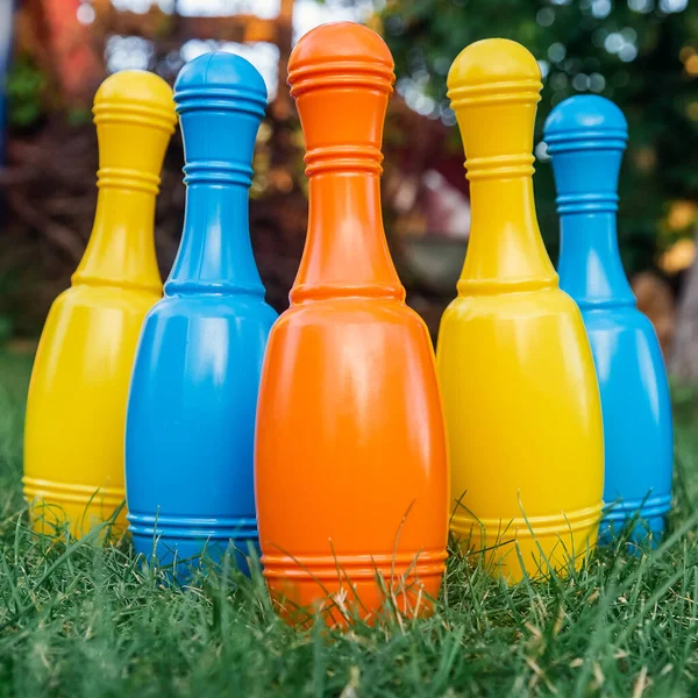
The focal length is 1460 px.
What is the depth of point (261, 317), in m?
0.641
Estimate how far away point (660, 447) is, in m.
0.704
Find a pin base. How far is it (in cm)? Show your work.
Location: (353, 585)
Edge pixels: (269, 590), (439, 583)
Size in the image = √((439 − 269)² + (590 − 583)²) = 170 px
Actual size ≈ 6.7 cm
Depth = focal length × actual size ÷ size in the image = 1460 × 6.7 ÷ 170 = 57.5 cm
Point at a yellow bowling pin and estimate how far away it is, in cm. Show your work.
Location: (517, 346)
Edge pixels: (493, 38), (535, 574)
Size in the image = √((535 − 493)² + (574 − 38)²) = 538 px
Actual size ≈ 23.4 cm
Depth = focal length × actual size ÷ size in the image = 1460 × 23.4 ÷ 538 = 63.5 cm
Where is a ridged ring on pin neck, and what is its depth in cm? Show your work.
Location: (341, 76)
Edge pixels: (289, 78), (394, 75)
Size in the image = √((394 − 289)² + (78 − 75)²) = 105 px
Actual size ≈ 4.3 cm
Depth = focal length × actual size ÷ size in the image = 1460 × 4.3 ÷ 105 = 59.8 cm
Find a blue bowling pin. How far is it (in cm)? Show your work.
Location: (203, 339)
Edge pixels: (182, 572), (227, 56)
Size in the image = √((227 − 182)² + (572 − 56)²) = 518 px
Actual size ≈ 22.5 cm
Depth = focal length × actual size ÷ size in the image = 1460 × 22.5 ÷ 518 = 63.4 cm
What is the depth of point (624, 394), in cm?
69.7
